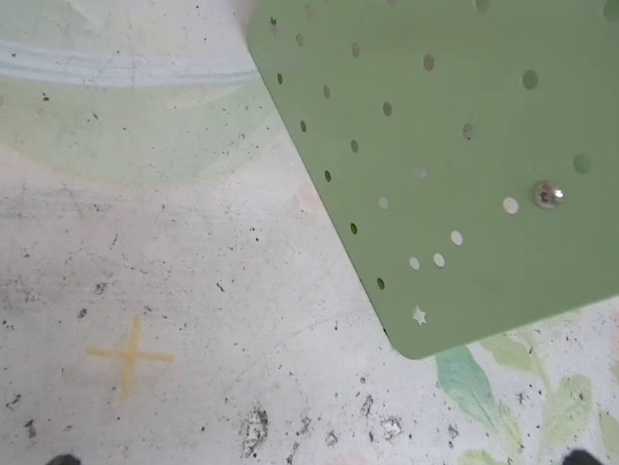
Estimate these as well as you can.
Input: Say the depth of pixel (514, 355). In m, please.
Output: 0.290
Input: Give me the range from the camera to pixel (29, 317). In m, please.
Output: 0.192
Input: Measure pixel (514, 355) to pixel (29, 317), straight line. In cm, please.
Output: 25.3
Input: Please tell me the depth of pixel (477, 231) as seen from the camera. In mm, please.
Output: 188
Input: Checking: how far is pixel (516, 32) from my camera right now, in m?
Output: 0.152
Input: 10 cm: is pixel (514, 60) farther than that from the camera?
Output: Yes
